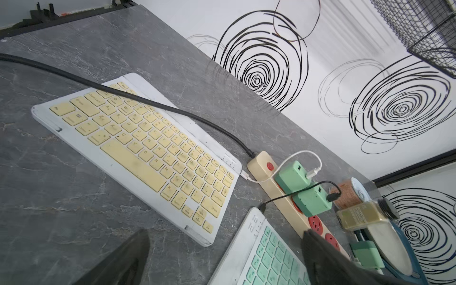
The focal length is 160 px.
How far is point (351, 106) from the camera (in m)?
0.567
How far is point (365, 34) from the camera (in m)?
0.436
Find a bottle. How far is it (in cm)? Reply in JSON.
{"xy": [368, 213], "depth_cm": 35.4}
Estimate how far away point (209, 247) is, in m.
0.199
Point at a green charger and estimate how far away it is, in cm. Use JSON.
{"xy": [292, 179], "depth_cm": 27.1}
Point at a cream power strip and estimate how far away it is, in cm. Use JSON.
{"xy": [262, 165], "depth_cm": 29.6}
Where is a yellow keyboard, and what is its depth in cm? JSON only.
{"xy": [187, 178], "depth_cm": 22.6}
